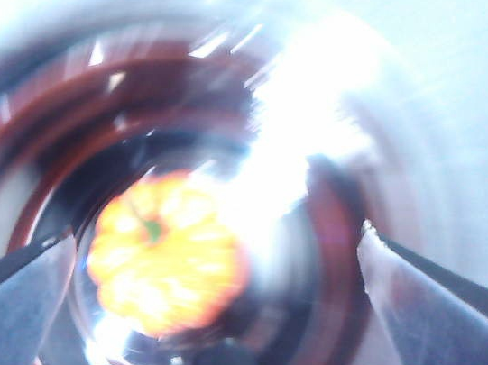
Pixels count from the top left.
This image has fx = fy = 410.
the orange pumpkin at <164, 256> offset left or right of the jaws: 0.025 m to the left
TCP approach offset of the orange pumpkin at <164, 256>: 0.044 m
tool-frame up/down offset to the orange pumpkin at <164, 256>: 0.038 m down
